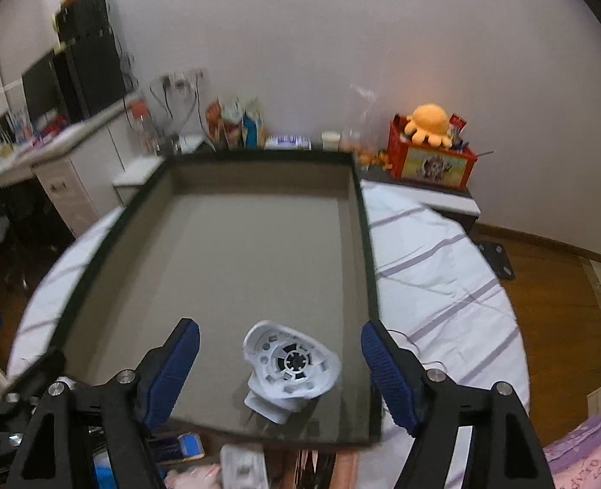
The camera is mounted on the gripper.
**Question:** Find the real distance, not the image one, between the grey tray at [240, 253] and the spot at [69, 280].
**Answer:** approx. 0.221 metres

